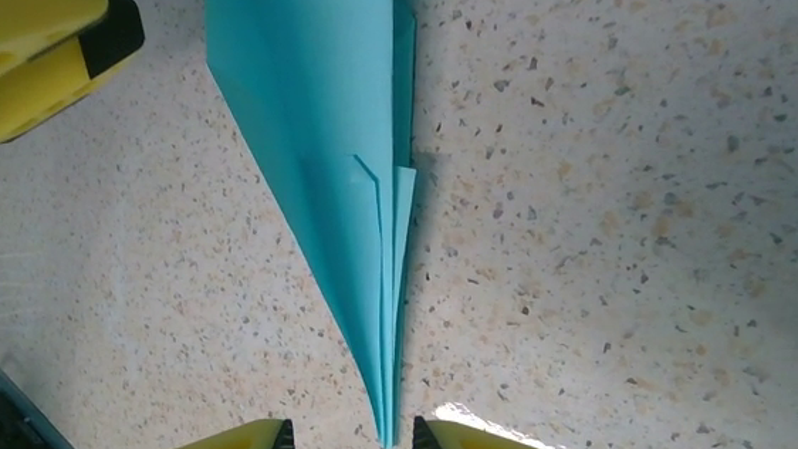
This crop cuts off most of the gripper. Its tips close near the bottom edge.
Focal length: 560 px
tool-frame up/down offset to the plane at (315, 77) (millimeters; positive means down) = -39
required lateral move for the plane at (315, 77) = left
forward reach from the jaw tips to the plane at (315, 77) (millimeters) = 120
